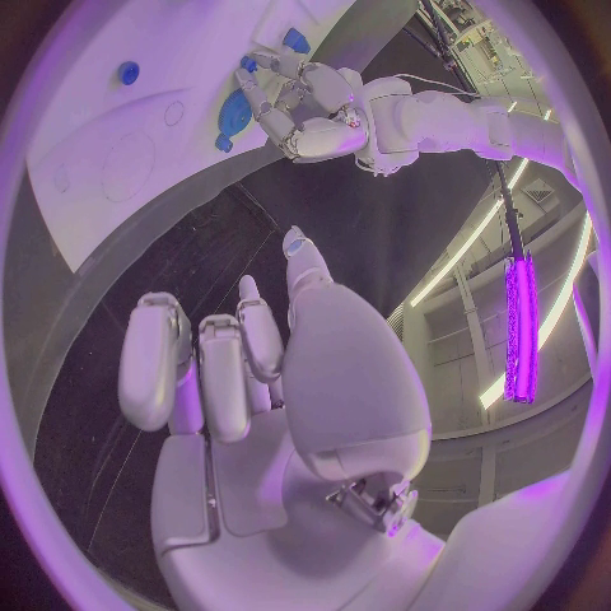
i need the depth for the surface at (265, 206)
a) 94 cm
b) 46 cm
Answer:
a) 94 cm
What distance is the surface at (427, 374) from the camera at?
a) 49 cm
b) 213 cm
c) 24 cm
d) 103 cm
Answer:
b) 213 cm
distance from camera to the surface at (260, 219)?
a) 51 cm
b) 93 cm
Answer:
b) 93 cm
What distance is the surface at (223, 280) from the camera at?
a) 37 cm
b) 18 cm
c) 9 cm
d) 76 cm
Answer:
d) 76 cm
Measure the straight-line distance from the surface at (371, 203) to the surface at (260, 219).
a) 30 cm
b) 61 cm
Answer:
b) 61 cm
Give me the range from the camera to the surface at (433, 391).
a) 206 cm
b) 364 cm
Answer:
a) 206 cm
